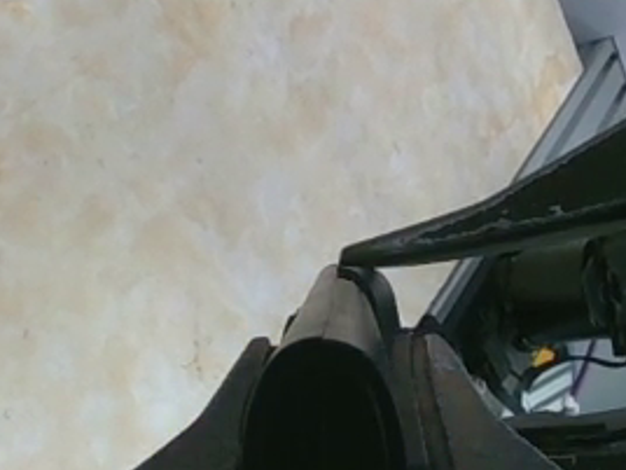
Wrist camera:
Prompt: I'd like the distance from the camera to point column 234, row 328. Use cm.
Response: 45.1

Prompt: How far from the camera would you say point column 335, row 83 is? Use cm.
Response: 53.5

Prompt: Quick check: how far is point column 281, row 129 from point column 234, row 328? Use cm.
Response: 10.4

Prompt: Distance of point column 346, row 68 from the lens? Use cm.
Response: 54.5

Prompt: What's the distance to point column 311, row 150 from the camera position? Use cm.
Response: 51.0

Prompt: From the camera, how far is point column 501, row 150? Use cm.
Response: 67.1

